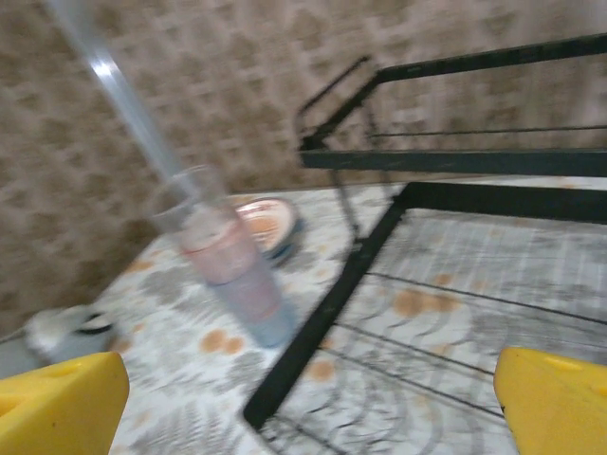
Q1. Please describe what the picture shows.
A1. A blurry, tilted view shows a black wire rack, a clear cup with pinkish and bluish tones, and a stack of dishes on a floral-patterned surface, with two yellow gripper fingers at the lower edges.

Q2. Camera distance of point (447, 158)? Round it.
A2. 26 cm

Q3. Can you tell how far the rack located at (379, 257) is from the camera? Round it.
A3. 56 cm

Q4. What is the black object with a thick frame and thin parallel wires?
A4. A wire rack

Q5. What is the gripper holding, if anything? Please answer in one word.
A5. Nothing

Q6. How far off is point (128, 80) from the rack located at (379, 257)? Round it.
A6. 72 cm

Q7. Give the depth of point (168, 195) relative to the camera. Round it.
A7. 40 cm

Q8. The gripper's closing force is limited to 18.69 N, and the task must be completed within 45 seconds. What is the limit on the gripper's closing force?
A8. 18.69 N

